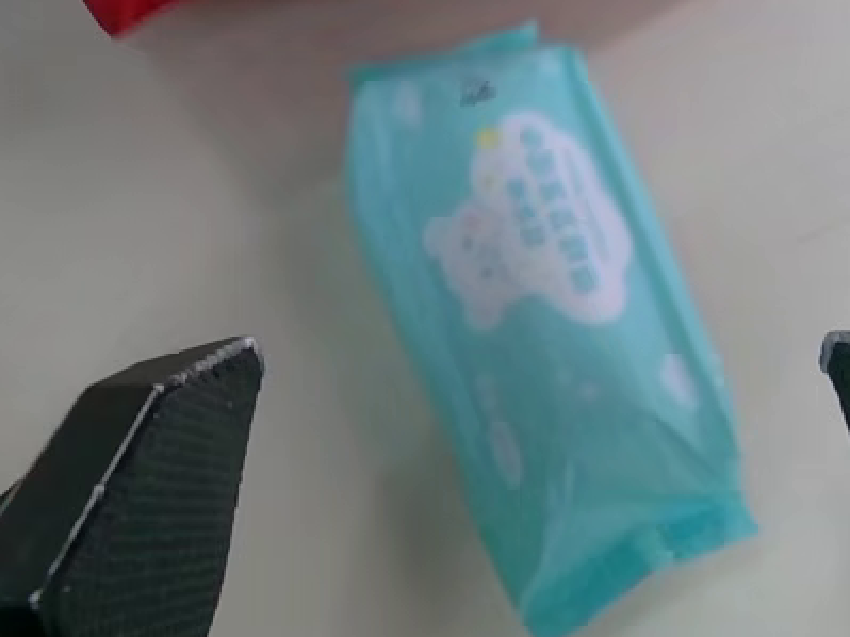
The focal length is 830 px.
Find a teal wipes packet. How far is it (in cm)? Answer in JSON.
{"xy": [529, 278], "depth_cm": 13.4}
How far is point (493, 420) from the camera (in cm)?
12.6
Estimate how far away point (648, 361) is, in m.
0.13
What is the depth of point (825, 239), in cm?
16.3
